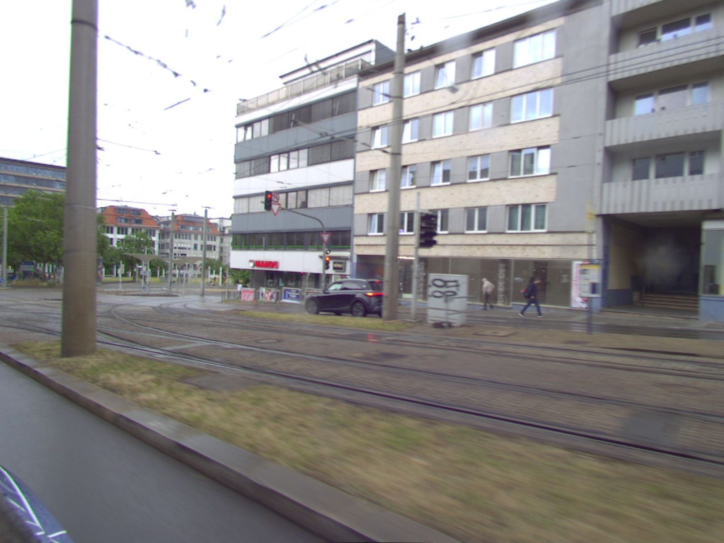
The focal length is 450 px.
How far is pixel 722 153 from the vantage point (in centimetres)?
1631

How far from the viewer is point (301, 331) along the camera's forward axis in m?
13.3

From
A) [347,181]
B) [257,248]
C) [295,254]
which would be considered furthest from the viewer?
[257,248]

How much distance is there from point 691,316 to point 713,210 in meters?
4.34

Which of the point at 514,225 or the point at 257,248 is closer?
the point at 514,225

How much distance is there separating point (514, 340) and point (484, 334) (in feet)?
4.04

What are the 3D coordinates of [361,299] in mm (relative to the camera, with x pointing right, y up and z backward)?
(-24, -1101, -18292)

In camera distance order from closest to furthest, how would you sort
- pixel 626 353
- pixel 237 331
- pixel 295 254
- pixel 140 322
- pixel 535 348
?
pixel 626 353 < pixel 535 348 < pixel 237 331 < pixel 140 322 < pixel 295 254

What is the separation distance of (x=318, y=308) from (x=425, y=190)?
1071 centimetres

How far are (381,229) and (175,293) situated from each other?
45.7 m

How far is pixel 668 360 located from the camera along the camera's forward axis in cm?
770

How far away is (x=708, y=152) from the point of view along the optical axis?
58.4 feet

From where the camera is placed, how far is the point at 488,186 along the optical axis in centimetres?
2364

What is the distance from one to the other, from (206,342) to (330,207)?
22.2 meters

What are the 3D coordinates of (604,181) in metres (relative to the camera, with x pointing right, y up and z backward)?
(10.72, 3.89, -19.56)

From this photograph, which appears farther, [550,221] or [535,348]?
[550,221]

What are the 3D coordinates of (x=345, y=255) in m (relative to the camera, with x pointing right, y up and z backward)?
(-1.11, 1.08, -31.01)

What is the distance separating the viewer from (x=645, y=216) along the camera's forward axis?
20943mm

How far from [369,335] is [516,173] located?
14.8m

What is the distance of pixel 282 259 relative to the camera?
3577 cm

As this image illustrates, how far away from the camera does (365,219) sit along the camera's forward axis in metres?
29.6

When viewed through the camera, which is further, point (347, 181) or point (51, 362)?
point (347, 181)

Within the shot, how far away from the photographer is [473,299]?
13292 millimetres
